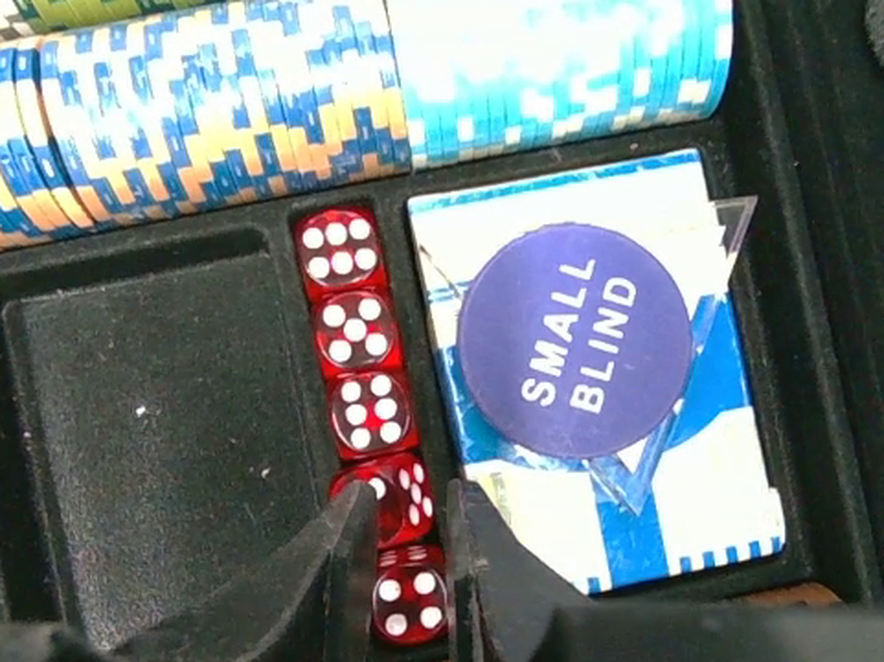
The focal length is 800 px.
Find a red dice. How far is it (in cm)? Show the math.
Location: (335, 236)
Edges: (331, 210), (346, 290)
Span in pixels = sqrt((346 - 331)^2 + (290 - 210)^2) = 81 px
Physical span ≈ 1.7 cm
Depth = focal length * physical span / span in pixels = 800 * 1.7 / 81 = 16.8 cm
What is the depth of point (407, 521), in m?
0.169
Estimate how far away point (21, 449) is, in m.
0.184
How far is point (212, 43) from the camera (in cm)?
15.1
